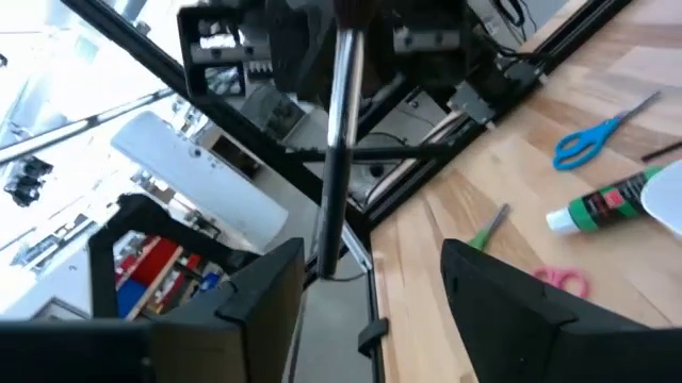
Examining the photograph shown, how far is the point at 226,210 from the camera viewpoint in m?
4.231

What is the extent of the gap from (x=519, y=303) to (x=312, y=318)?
2.615m

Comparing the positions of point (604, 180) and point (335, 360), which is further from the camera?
point (335, 360)

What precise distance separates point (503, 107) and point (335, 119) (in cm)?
52.9

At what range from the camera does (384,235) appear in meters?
0.668

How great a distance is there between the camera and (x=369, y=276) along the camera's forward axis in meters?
0.613

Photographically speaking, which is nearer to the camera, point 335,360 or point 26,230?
point 335,360

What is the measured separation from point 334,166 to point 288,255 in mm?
68

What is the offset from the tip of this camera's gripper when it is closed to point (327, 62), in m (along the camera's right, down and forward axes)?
(-0.018, -0.088, 0.072)

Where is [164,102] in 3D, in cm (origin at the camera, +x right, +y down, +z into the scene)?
(-231.2, -119.8, 450.4)

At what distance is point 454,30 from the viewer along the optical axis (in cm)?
22.5

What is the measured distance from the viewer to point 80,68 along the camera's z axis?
3.700 meters

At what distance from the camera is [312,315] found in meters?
2.551

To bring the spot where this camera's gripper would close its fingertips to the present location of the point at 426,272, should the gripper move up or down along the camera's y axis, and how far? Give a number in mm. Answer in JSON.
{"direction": "down", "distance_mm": 95}

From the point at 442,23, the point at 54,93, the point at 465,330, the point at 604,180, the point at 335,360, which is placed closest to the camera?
the point at 465,330

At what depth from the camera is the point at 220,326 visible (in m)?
0.057

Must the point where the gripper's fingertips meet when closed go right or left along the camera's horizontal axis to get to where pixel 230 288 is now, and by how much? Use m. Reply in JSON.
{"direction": "left", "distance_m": 0.033}

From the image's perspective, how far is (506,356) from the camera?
0.071 metres

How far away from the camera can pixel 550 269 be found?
0.344 metres

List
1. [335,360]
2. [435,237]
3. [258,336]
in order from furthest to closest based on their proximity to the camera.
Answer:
[335,360]
[435,237]
[258,336]

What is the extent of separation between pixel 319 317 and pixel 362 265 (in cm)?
197.7

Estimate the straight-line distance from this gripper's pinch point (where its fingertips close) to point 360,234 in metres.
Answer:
0.596

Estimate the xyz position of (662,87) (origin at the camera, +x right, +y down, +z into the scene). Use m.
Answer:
(0.357, -0.118, 0.382)

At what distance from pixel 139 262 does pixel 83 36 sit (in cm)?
255.1

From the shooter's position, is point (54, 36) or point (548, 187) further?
point (54, 36)

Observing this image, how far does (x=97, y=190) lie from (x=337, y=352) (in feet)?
13.772

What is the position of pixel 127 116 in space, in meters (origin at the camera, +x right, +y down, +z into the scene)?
(-2.493, -0.905, 4.002)
